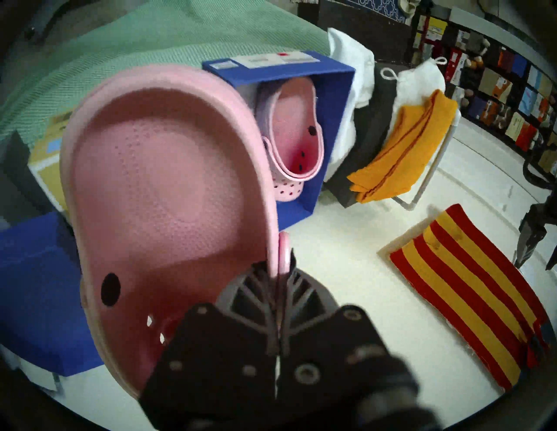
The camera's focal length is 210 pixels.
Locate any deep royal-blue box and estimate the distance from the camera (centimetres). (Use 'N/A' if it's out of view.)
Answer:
(334,135), 31 centimeters
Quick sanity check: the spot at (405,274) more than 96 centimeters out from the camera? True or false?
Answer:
false
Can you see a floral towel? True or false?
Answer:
false
